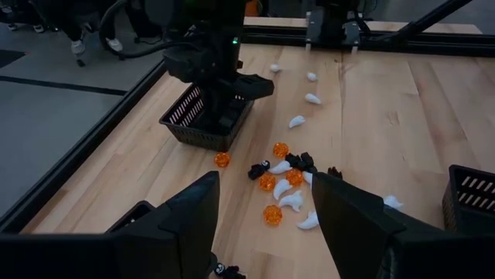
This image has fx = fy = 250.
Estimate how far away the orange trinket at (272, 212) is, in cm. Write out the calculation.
Physical size ≈ 2.4 cm
Opposite edges: (272, 204), (272, 225)
Size in the image = 225 - 204 = 21 px
Distance from the camera = focal length · physical size / size in the image = 250 · 2.4 / 21 = 28.6 cm
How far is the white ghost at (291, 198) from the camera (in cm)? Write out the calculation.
Physical size ≈ 2.4 cm
Opposite edges: (284, 196), (302, 202)
Size in the image = √((302 - 284)² + (202 - 196)²) = 19 px
Distance from the camera = focal length · physical size / size in the image = 250 · 2.4 / 19 = 31.6 cm
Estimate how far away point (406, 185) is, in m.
0.330
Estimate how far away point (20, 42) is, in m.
2.935
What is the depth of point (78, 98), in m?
2.041
